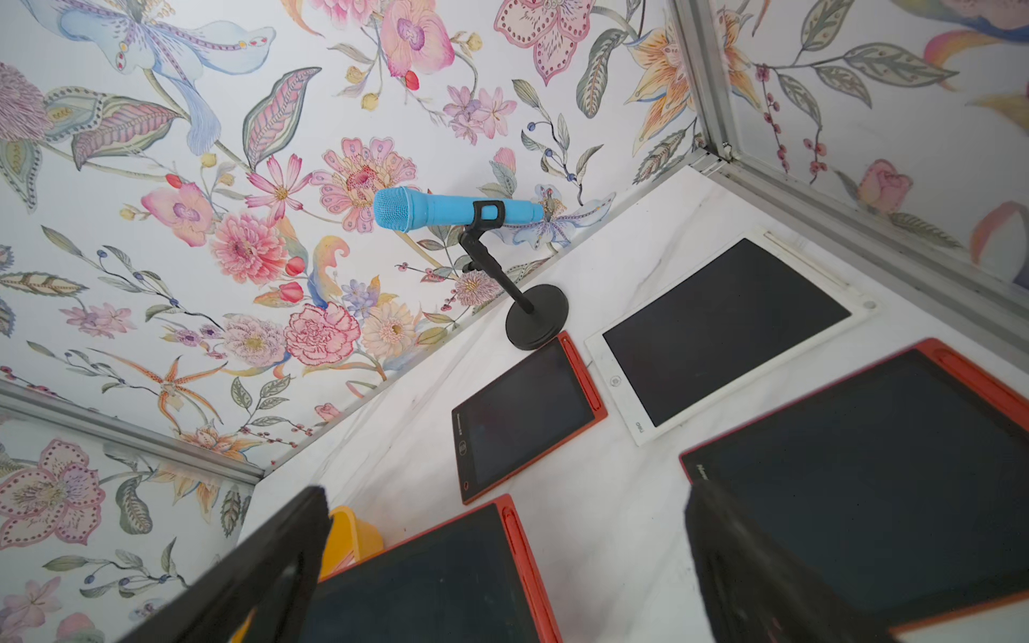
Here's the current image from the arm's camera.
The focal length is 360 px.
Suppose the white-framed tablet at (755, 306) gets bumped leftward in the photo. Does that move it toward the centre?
yes

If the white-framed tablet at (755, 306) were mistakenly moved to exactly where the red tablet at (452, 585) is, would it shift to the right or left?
left

